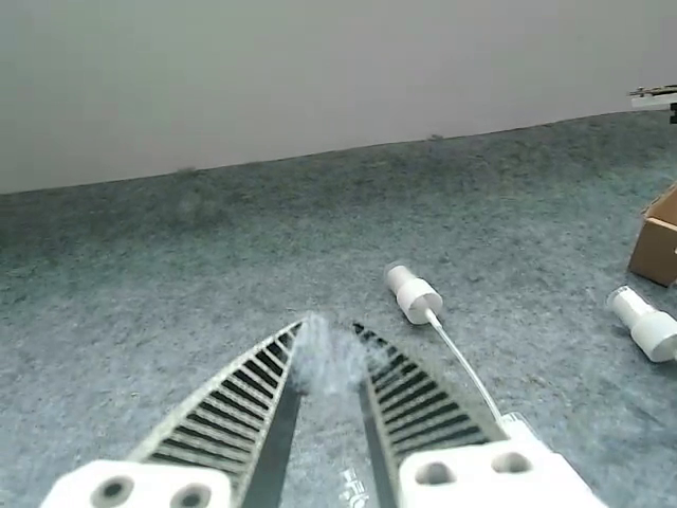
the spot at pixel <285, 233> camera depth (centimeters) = 36.7
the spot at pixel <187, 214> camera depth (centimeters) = 39.3
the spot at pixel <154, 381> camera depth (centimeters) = 26.0
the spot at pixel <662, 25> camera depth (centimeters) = 46.5
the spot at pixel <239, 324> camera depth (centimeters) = 29.1
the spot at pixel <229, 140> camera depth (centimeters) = 44.8
